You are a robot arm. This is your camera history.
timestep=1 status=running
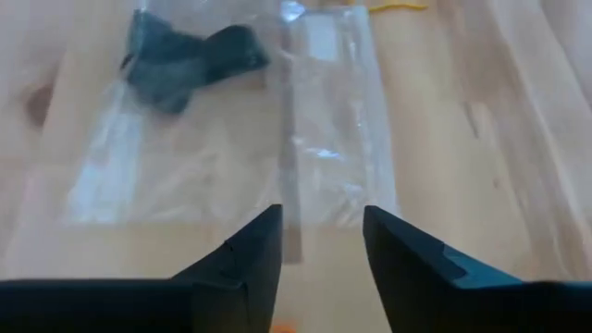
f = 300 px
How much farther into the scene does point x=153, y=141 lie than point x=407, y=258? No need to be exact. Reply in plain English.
By about 9cm.

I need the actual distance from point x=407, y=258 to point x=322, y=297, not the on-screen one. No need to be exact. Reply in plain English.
Straight line: 8cm.

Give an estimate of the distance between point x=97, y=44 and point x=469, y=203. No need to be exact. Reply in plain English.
That's roughly 24cm.

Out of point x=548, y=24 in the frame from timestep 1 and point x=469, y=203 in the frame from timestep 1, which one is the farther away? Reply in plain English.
Point x=548, y=24 in the frame from timestep 1, I'd say.

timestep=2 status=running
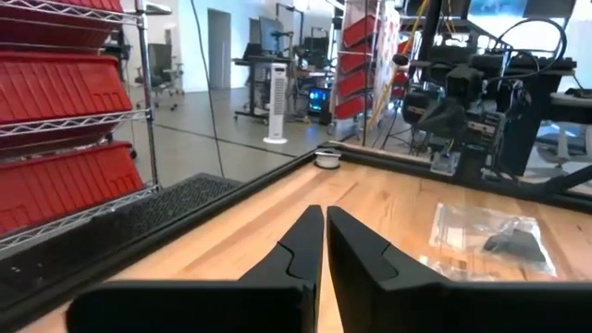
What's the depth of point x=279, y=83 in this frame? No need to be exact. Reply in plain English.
Somewhere near 338cm.

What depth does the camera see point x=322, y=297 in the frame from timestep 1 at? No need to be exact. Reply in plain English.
Roughly 14cm.

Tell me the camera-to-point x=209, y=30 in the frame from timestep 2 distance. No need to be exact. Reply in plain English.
Depth: 466cm.

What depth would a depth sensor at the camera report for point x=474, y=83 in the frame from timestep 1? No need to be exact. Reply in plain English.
Point x=474, y=83 in the frame from timestep 1 sits about 21cm away.

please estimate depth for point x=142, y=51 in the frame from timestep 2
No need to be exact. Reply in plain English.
About 109cm from the camera.

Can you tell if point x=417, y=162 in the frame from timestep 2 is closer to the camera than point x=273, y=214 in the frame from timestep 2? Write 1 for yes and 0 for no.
0

